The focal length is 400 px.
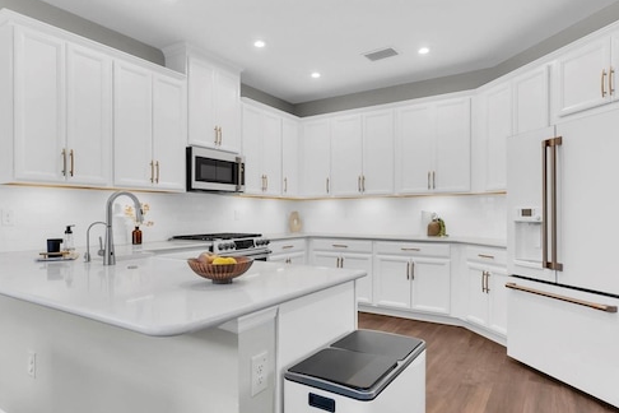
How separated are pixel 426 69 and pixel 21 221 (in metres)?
4.36

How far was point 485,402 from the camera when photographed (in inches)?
102

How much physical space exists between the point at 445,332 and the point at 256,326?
341cm

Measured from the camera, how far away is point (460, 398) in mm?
2630

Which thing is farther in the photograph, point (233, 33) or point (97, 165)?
point (233, 33)

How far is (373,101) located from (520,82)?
1.95 m

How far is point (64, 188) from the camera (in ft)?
10.5

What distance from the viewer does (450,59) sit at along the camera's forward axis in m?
4.46

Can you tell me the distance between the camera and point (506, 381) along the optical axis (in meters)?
2.93

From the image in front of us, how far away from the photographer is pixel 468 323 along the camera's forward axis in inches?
166

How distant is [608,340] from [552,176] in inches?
44.5

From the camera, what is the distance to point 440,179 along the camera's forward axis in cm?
472

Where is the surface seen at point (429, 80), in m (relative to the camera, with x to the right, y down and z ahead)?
(1.50, -1.57, 5.08)

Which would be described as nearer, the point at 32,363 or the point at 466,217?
the point at 32,363

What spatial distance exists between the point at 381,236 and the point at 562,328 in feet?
7.72

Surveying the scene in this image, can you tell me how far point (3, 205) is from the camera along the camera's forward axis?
284 cm

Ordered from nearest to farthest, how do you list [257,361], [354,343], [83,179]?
1. [257,361]
2. [354,343]
3. [83,179]

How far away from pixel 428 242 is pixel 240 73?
2890mm

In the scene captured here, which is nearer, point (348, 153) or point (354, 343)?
point (354, 343)

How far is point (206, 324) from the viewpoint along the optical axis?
1039 millimetres

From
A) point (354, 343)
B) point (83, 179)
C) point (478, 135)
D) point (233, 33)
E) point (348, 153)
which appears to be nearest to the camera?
point (354, 343)

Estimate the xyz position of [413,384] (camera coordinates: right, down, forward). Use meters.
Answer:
(0.41, 0.70, 1.57)

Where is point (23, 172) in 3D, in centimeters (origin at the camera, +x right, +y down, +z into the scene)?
(-197, -23, 266)
